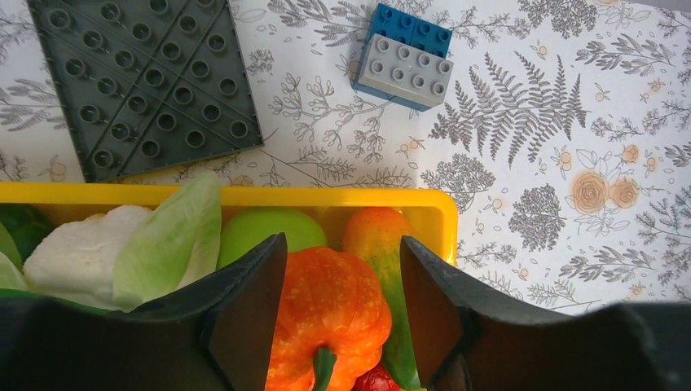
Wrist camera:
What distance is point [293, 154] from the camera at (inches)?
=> Point [293, 154] sits about 11.1 inches away.
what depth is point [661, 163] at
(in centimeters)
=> It's 34.5 centimeters away.
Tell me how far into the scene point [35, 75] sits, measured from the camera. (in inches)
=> I'd say 9.6 inches.
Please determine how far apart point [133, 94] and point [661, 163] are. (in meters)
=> 0.478 meters
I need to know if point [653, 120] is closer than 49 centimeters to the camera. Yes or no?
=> Yes.
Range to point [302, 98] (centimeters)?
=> Estimated at 27.9 centimeters.
